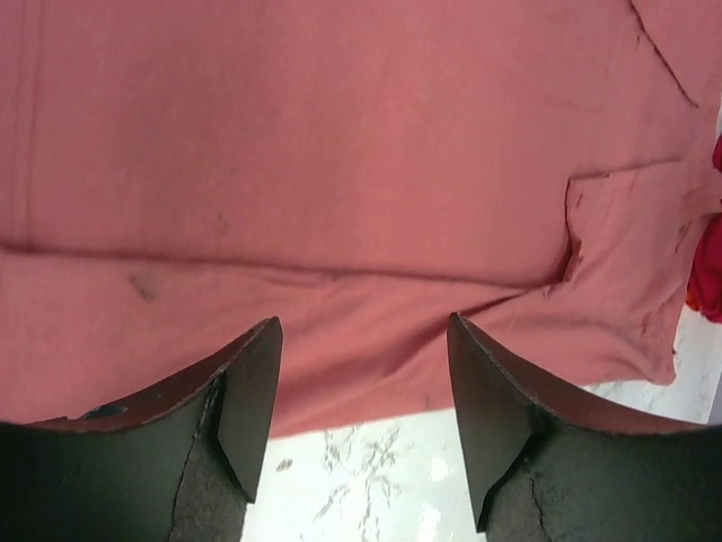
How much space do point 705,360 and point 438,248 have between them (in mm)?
533

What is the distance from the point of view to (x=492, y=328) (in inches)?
13.67

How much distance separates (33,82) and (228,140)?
3.23 inches

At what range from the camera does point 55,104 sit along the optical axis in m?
0.188

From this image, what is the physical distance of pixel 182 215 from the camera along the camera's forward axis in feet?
0.731

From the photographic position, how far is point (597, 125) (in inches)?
14.93

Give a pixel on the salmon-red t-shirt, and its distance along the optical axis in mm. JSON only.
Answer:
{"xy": [339, 147], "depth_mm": 260}

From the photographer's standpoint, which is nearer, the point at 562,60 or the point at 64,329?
the point at 64,329

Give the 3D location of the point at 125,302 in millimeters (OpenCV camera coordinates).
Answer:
(-120, 14, 218)

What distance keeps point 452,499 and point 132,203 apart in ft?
1.118

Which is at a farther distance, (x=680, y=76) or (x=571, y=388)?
(x=680, y=76)

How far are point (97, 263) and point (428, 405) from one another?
239 millimetres

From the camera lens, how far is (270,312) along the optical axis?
257mm

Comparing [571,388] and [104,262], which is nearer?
[571,388]

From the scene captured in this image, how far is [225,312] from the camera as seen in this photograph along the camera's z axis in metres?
0.244

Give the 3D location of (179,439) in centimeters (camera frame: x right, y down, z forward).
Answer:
(-3.0, 2.7, 7.0)

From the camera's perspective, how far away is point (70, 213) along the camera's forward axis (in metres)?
0.198

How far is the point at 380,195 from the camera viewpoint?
0.281 metres
